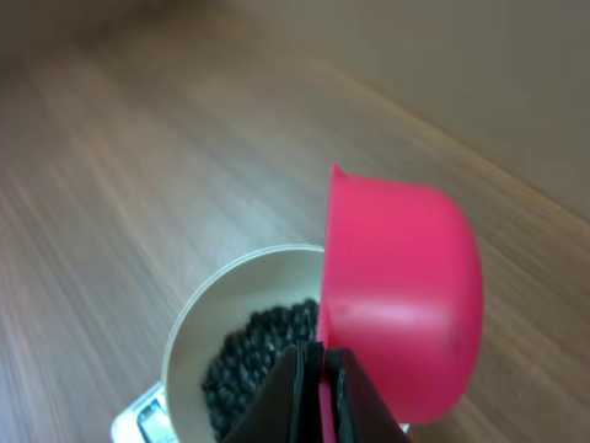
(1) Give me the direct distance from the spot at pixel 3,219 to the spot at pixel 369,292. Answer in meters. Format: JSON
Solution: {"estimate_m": 0.558}
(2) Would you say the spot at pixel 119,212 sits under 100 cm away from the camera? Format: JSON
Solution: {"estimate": true}
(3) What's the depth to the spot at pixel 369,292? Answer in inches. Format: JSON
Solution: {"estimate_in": 4.4}
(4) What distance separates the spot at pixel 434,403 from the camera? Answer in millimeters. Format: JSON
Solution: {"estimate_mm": 114}
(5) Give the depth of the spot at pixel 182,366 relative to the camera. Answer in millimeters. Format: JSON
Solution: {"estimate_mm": 281}
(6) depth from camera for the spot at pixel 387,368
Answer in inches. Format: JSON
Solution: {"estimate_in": 4.3}
